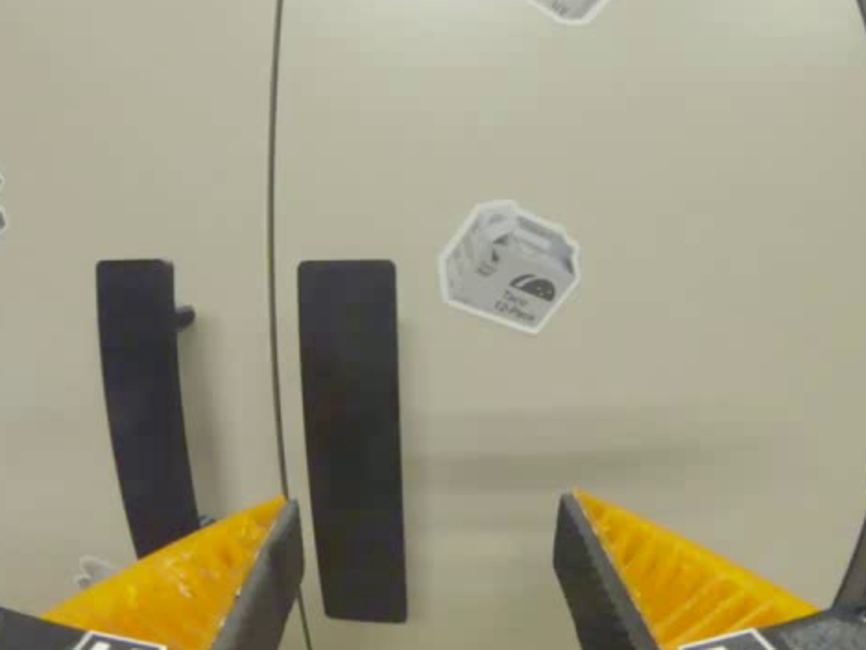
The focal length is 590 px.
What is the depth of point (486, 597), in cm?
19.8
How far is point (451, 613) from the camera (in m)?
0.199
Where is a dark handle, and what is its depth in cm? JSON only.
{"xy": [340, 283], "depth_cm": 17.9}
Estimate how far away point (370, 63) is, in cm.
20.3
